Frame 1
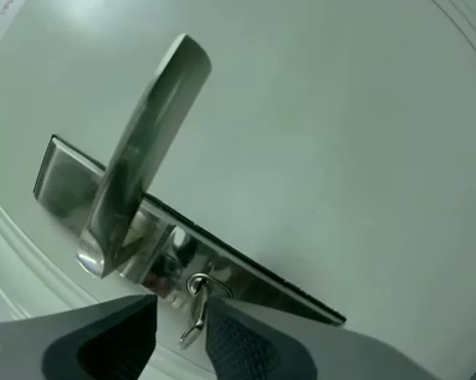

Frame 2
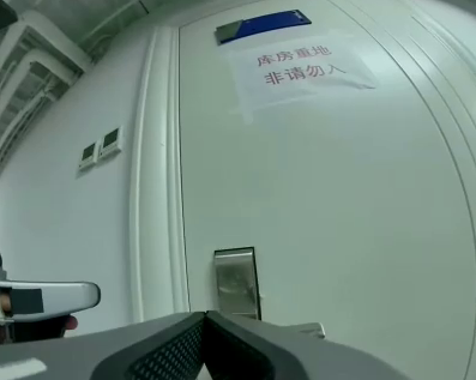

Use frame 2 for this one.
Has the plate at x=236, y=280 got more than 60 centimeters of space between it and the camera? nope
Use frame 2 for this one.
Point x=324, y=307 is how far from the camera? around 23.0 centimeters
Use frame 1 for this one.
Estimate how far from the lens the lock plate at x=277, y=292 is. around 13.6 centimeters
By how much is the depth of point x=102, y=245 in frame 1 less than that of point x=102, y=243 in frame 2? 28.4 centimeters
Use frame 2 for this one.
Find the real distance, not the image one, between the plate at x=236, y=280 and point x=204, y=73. around 50.0 centimeters
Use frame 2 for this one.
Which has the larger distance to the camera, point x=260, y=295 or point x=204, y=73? point x=204, y=73
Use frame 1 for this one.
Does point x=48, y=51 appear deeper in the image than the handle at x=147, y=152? yep
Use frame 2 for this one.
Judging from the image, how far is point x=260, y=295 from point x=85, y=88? around 112.8 centimeters
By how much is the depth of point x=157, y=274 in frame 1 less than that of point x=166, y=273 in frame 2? 16.6 centimeters
